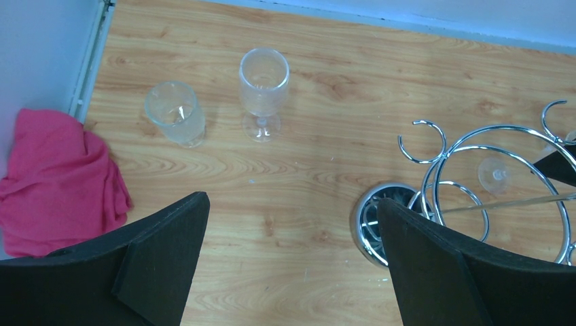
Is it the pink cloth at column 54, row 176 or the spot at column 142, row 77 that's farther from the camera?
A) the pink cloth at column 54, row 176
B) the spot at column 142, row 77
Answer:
B
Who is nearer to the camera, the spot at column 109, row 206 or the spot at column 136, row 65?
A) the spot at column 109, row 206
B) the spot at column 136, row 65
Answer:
A
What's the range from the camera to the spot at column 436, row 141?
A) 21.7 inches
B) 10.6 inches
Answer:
A
